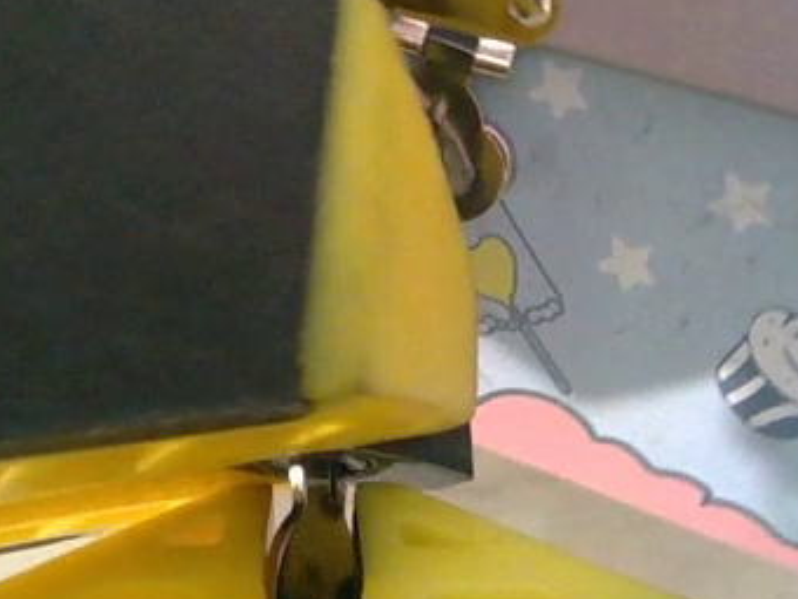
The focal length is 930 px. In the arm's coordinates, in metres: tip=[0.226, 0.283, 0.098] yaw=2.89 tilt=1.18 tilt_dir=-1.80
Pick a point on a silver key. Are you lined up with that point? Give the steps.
Silver key: pixel (313, 597)
Going straight down, the gripper lands at: (313, 532)
Error right in the image ≈ 0.000 m
Error up in the image ≈ -0.009 m
Image right, in the arm's axes = (cos(yaw), sin(yaw)) = (cos(2.89), sin(2.89)) = (-0.969, 0.249)
Image up, in the arm's axes = (-sin(yaw), cos(yaw)) = (-0.249, -0.969)
Move = error right · image right + error up · image up = 0.000 · (-0.969, 0.249) + (-0.009) · (-0.249, -0.969) = (0.002, 0.009) m
New position = tip + move = (0.226, 0.283) + (0.002, 0.009) = (0.228, 0.292) m
Length of the move = √(0.002² + 0.009²) = 0.009 m
Lined up (within 0.02 m)? 0.009 < 0.02, so yes
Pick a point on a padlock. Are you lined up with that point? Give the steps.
Padlock: pixel (437, 459)
Going straight down, the gripper lands at: (313, 532)
Error right in the image ≈ 0.012 m
Error up in the image ≈ 0.001 m
Image right, in the arm's axes = (cos(yaw), sin(yaw)) = (cos(2.89), sin(2.89)) = (-0.969, 0.249)
Image up, in the arm's axes = (-sin(yaw), cos(yaw)) = (-0.249, -0.969)
Move = error right · image right + error up · image up = 0.012 · (-0.969, 0.249) + 0.001 · (-0.249, -0.969) = (-0.012, 0.002) m
New position = tip + move = (0.226, 0.283) + (-0.012, 0.002) = (0.214, 0.285) m
Length of the move = √((-0.012)² + 0.002²) = 0.012 m
Lined up (within 0.02 m)? 0.012 < 0.02, so yes
